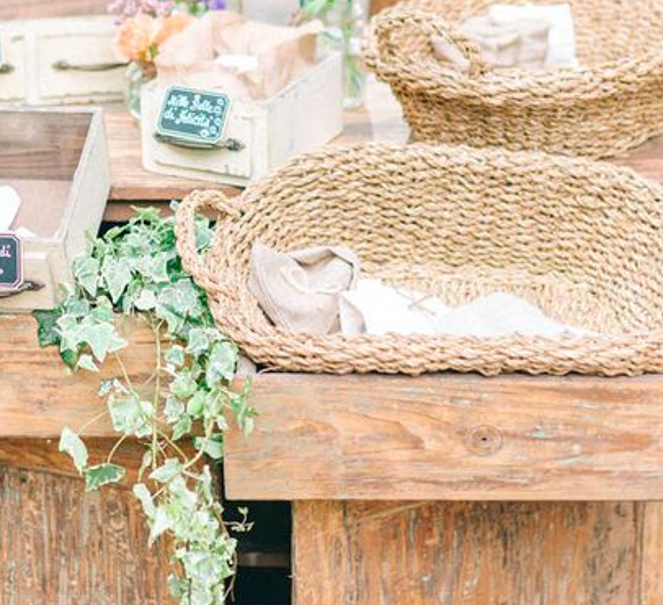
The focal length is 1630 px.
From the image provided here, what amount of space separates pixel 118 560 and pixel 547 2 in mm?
1356

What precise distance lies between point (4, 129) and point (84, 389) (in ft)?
1.61

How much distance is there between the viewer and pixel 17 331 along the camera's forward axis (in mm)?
2262

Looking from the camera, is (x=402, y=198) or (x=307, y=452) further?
(x=402, y=198)

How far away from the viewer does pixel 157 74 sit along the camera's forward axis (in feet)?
9.09

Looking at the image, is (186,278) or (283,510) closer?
(186,278)

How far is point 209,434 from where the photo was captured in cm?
216

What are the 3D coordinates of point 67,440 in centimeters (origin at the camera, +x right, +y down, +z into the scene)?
(-36, 19, 222)

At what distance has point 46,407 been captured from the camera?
230 centimetres

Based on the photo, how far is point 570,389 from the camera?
6.89 feet

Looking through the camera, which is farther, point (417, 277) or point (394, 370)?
point (417, 277)

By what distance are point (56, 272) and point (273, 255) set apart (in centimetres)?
34

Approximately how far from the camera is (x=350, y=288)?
252 cm

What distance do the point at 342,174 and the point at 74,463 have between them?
63cm

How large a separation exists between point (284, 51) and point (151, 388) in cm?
71

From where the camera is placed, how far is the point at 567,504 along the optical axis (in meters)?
2.48

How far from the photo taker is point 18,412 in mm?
2302

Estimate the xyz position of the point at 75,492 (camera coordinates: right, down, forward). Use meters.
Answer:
(-0.39, 0.29, 2.44)

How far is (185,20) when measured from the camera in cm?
275

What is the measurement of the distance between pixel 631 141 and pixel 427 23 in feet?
1.26

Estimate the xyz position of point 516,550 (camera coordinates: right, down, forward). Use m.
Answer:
(0.28, 0.37, 2.47)
